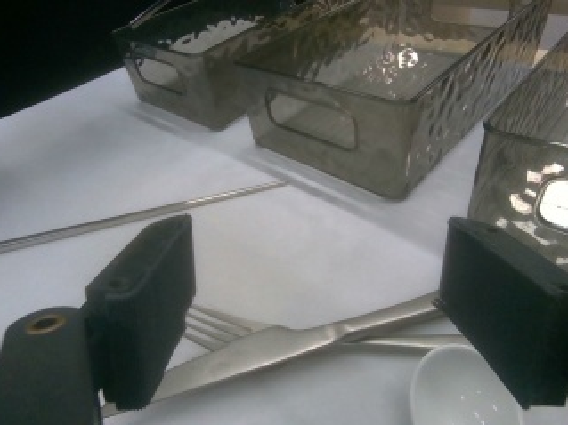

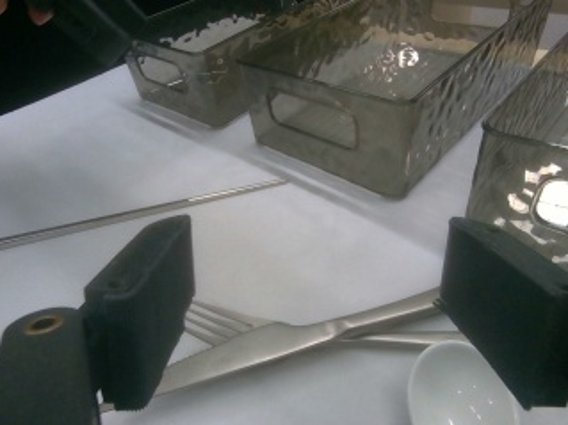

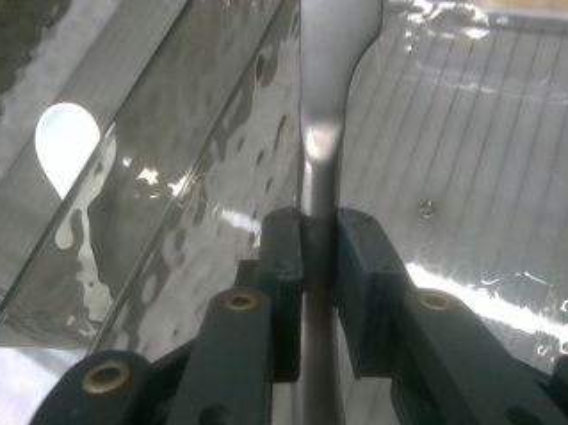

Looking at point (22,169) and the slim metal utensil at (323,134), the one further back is point (22,169).
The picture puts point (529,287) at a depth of 16.4 centimeters.
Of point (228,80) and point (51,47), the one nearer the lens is point (228,80).
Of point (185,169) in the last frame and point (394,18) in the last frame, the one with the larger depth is point (394,18) in the last frame.
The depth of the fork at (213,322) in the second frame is 22.1 centimeters.
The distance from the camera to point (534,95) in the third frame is 19.4 centimeters.
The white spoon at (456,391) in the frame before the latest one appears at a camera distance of 16.5 centimeters.
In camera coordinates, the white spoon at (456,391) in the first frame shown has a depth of 16.2 centimeters.
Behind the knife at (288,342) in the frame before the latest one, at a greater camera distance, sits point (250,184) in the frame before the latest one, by 12.1 centimeters.
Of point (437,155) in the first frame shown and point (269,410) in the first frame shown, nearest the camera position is point (269,410) in the first frame shown.
